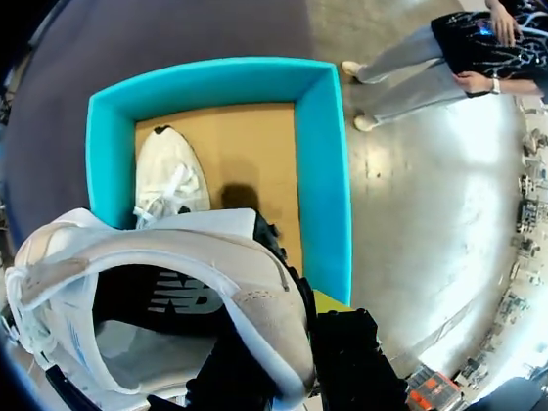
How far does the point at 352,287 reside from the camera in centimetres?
136.8

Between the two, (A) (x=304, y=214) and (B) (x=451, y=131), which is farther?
(B) (x=451, y=131)

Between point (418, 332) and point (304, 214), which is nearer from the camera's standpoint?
point (304, 214)

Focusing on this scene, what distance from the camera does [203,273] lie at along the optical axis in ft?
0.234

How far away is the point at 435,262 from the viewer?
163.0 centimetres

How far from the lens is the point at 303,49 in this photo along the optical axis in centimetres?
31.9

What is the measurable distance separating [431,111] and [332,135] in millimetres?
1916

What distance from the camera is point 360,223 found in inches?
50.92

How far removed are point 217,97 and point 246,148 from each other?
9.6cm

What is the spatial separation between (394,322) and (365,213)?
4.421 ft

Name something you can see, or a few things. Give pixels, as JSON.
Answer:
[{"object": "shoe", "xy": [168, 269]}]

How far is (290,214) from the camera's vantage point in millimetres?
356

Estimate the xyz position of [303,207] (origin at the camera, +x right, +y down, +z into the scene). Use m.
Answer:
(0.049, 0.004, 0.338)

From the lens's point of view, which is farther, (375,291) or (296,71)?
(375,291)

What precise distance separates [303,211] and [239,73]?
0.234m

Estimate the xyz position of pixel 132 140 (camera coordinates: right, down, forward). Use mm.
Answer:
(-240, -110, 274)

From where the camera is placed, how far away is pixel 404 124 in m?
1.284

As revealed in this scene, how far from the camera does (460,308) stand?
2101 millimetres
